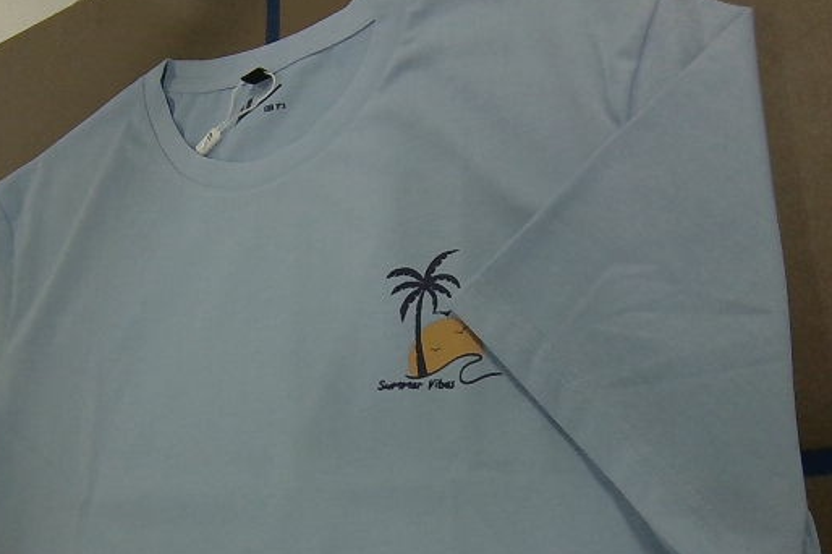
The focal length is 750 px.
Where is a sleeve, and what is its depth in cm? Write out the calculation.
Pixel: (632, 305)
Edge pixels: (471, 327), (784, 289)
Apparent span = √((784 − 471)² + (327 − 289)²) = 315 px
Physical span ≈ 12.9 cm
Depth = focal length × physical span ÷ apparent span = 750 × 12.9 ÷ 315 = 30.7 cm
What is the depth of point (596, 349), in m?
0.320
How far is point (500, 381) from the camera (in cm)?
34.0
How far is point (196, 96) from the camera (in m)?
0.486
